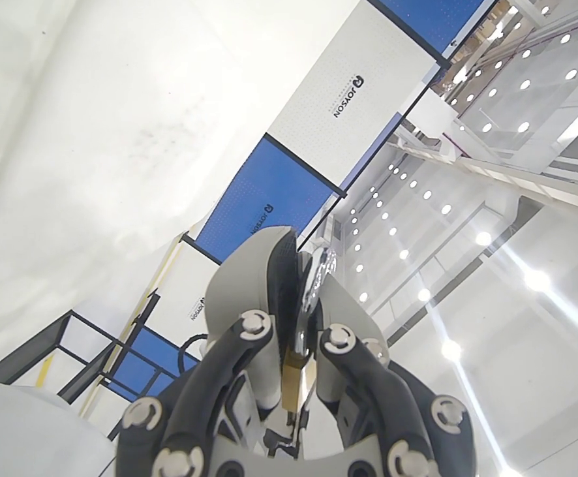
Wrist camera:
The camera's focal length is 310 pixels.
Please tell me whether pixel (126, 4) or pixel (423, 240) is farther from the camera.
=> It's pixel (423, 240).
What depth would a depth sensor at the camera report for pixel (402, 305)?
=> It's about 8.39 metres away.
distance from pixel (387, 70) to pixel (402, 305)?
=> I'd say 6.74 metres.
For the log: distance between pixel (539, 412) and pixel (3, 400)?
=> Straight line: 7.15 metres.
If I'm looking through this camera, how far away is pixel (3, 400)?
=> Roughly 0.38 metres.
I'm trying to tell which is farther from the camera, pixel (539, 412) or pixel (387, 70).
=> Pixel (539, 412) is more distant.
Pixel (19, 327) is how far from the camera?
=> Its depth is about 0.27 metres.
